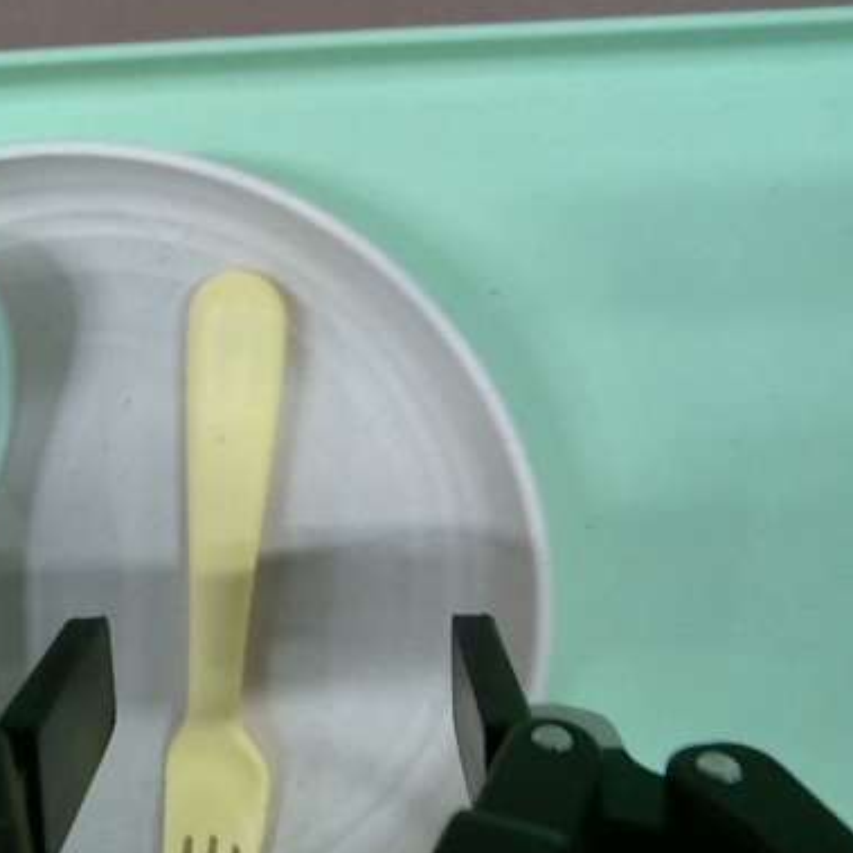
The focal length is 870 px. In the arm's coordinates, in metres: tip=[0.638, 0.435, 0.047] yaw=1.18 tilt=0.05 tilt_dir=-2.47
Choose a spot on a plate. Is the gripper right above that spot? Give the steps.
Plate: pixel (406, 521)
Where the gripper would land: (298, 570)
Offset right in the image ≈ 0.025 m
Offset up in the image ≈ 0.013 m
Image right, in the arm's axes = (cos(yaw), sin(yaw)) = (cos(1.18), sin(1.18)) = (0.381, 0.925)
Image up, in the arm's axes = (-sin(yaw), cos(yaw)) = (-0.925, 0.381)
Move = offset right · image right + offset up · image up = 0.025 · (0.381, 0.925) + 0.013 · (-0.925, 0.381) = (-0.002, 0.028) m
New position = tip + move = (0.638, 0.435) + (-0.002, 0.028) = (0.636, 0.463) m
Length of the move = √((-0.002)² + 0.028²) = 0.028 m
Lined up (within 0.02 m)? 0.028 ≥ 0.02, so no
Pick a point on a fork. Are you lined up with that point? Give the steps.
Fork: pixel (214, 782)
Where the gripper would land: (298, 570)
Offset right in the image ≈ -0.020 m
Offset up in the image ≈ -0.048 m
Image right, in the arm's axes = (cos(yaw), sin(yaw)) = (cos(1.18), sin(1.18)) = (0.381, 0.925)
Image up, in the arm's axes = (-sin(yaw), cos(yaw)) = (-0.925, 0.381)
Move = offset right · image right + offset up · image up = -0.020 · (0.381, 0.925) + (-0.048) · (-0.925, 0.381) = (0.037, -0.037) m
New position = tip + move = (0.638, 0.435) + (0.037, -0.037) = (0.675, 0.398) m
Length of the move = √(0.037² + (-0.037)²) = 0.052 m
Lined up (within 0.02 m)? 0.052 ≥ 0.02, so no
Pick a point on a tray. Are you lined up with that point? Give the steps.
Tray: pixel (734, 250)
Where the gripper would land: (298, 570)
Offset right in the image ≈ 0.101 m
Offset up in the image ≈ 0.075 m
Image right, in the arm's axes = (cos(yaw), sin(yaw)) = (cos(1.18), sin(1.18)) = (0.381, 0.925)
Image up, in the arm's axes = (-sin(yaw), cos(yaw)) = (-0.925, 0.381)
Move = offset right · image right + offset up · image up = 0.101 · (0.381, 0.925) + 0.075 · (-0.925, 0.381) = (-0.031, 0.122) m
New position = tip + move = (0.638, 0.435) + (-0.031, 0.122) = (0.607, 0.557) m
Length of the move = √((-0.031)² + 0.122²) = 0.126 m
Lined up (within 0.02 m)? 0.126 ≥ 0.02, so no
